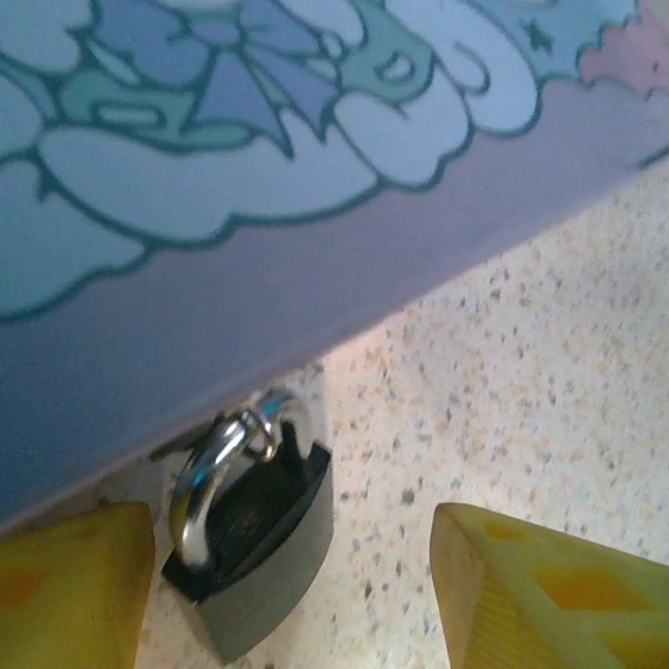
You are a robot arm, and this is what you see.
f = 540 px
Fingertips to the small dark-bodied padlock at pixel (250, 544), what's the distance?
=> Roughly 1.5 cm.
